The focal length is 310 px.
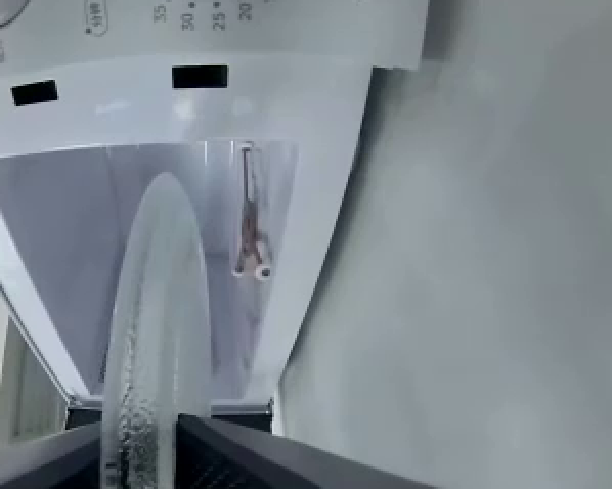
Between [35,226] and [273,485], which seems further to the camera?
[35,226]

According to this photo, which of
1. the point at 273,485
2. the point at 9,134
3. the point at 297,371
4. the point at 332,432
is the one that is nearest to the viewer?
the point at 273,485

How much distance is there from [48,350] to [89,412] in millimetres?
115

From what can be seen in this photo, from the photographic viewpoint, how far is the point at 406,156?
0.545 feet

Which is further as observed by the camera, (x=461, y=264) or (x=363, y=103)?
(x=363, y=103)

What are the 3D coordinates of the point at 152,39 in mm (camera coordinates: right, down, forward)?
(-44, -70, 86)

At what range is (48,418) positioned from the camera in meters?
2.256

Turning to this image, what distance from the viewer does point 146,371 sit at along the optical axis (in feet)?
0.269

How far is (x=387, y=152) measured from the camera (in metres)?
0.181

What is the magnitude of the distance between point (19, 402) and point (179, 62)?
326.4cm

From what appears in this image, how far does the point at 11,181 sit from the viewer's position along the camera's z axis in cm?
12.8

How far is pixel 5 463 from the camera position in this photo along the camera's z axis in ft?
0.131

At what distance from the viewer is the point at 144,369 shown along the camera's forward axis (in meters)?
0.082

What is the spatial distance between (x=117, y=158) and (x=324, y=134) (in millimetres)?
346

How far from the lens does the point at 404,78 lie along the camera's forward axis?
0.159m

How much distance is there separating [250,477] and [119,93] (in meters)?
0.156

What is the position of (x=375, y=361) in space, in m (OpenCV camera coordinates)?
(0.044, 0.067, 0.187)

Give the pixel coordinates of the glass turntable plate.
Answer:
(142, 377)
